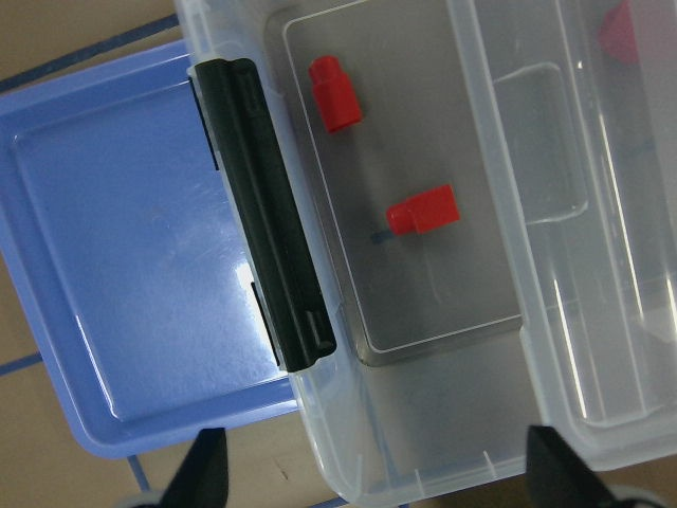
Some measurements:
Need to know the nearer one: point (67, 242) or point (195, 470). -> Point (195, 470)
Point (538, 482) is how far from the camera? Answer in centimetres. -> 13.6 centimeters
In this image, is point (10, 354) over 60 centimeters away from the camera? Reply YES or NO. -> NO
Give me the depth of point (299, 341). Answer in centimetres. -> 28.4 centimeters
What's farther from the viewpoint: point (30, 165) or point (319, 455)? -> Point (30, 165)
